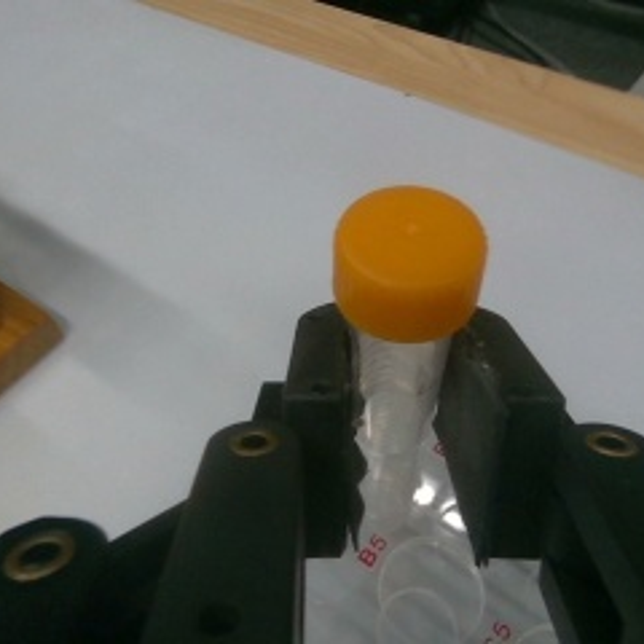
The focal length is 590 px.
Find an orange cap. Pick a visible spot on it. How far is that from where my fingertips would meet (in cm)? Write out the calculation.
Where the fingertips would meet: pixel (386, 355), depth ≈ 11.2 cm
Orange cap: pixel (409, 242), depth ≈ 6.4 cm
Forward = object depth - fingertip depth = 6.4 - 11.2 = -4.8 cm
Right of the fingertips ≈ -0.1 cm
Down from the fingertips ≈ -1.5 cm
Total distance = √(forward² + right² + down²) = √((-4.8)² + (-0.1)² + (-1.5)²) = 5.0 cm
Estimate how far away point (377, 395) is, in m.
0.088
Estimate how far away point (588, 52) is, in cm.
149.0
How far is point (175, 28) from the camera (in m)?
0.370
